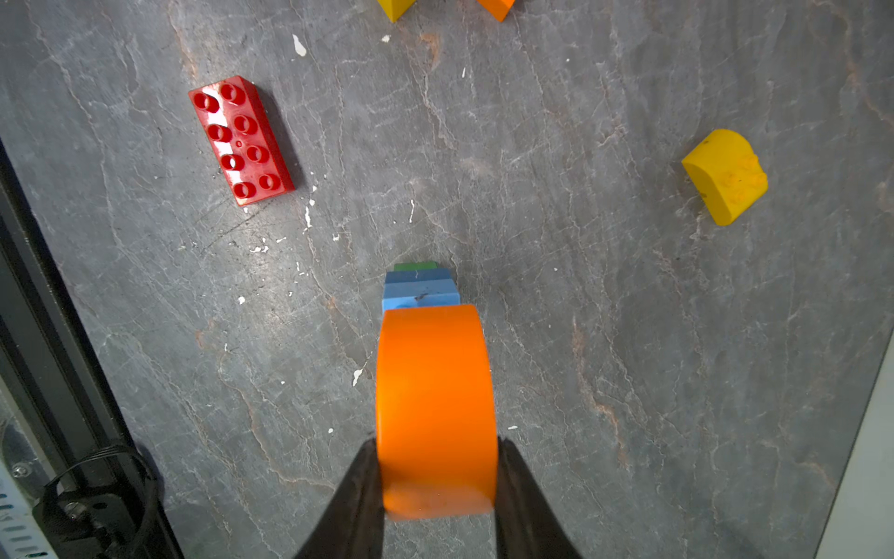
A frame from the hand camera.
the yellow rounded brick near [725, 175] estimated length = 59 mm.
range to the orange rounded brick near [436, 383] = 88 mm.
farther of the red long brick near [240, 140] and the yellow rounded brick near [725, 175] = The yellow rounded brick.
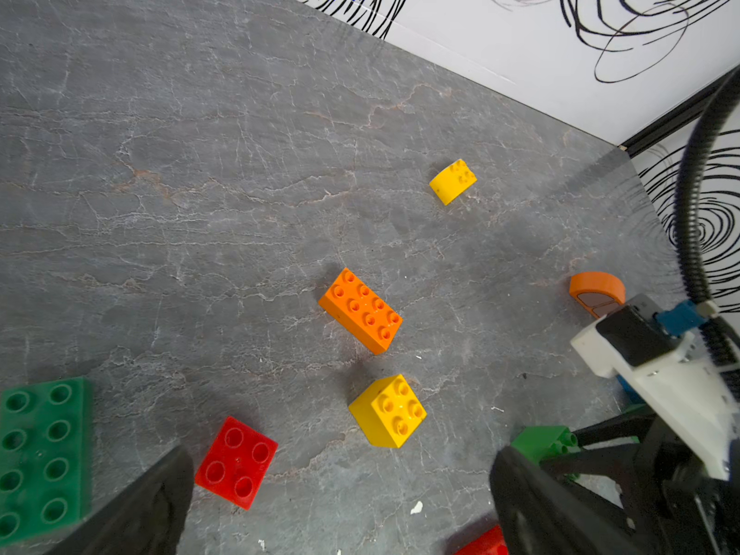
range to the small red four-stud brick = 158 mm.
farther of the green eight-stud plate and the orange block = The orange block.
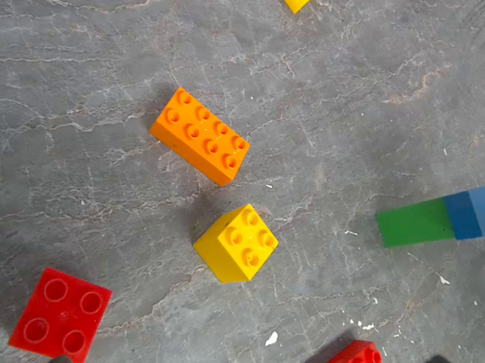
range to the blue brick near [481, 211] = 245 mm.
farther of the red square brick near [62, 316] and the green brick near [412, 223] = The green brick.
